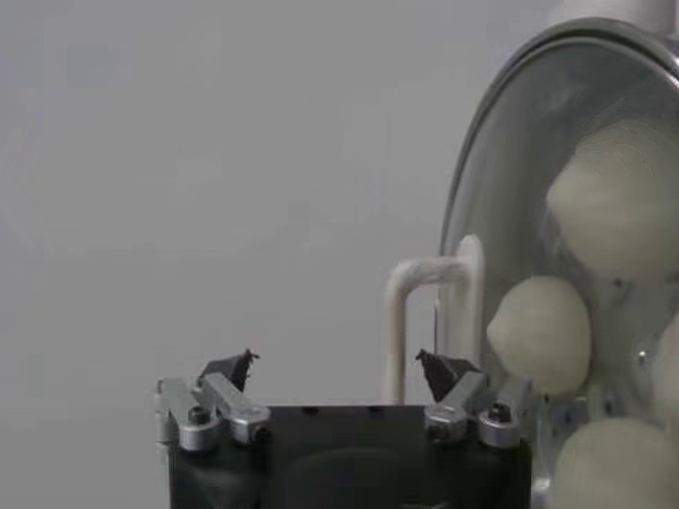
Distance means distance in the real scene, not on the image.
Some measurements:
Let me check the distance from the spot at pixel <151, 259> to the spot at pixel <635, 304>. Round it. 49 centimetres
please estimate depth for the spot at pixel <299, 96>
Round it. 55 centimetres
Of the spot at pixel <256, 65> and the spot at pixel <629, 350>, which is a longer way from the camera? The spot at pixel <256, 65>
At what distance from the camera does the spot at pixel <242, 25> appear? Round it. 54 centimetres
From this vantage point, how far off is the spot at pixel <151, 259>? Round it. 55 centimetres
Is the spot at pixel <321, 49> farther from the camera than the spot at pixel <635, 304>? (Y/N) Y
